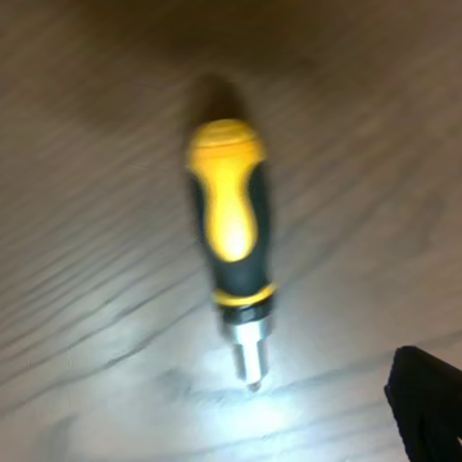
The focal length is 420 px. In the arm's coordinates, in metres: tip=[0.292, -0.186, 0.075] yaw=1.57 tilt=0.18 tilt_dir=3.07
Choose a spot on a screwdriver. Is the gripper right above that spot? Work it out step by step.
Screwdriver: pixel (225, 149)
Where the gripper would land: (184, 261)
Error right in the picture ≈ 0.014 m
Error up in the picture ≈ 0.049 m
Picture right, in the arm's axes = (cos(yaw), sin(yaw)) = (cos(1.57), sin(1.57)) = (0.001, 1.000)
Picture up, in the arm's axes = (-sin(yaw), cos(yaw)) = (-1.000, 0.001)
Move = error right * picture right + error up * picture up = 0.014 * (0.001, 1.000) + 0.049 * (-1.000, 0.001) = (-0.049, 0.014) m
Target = tip + move = (0.292, -0.186) + (-0.049, 0.014) = (0.243, -0.172) m
Distance to move = sqrt((-0.049)^2 + 0.014^2) = 0.051 m
Lined up (within 0.02 m)? 0.051 >= 0.02, so no
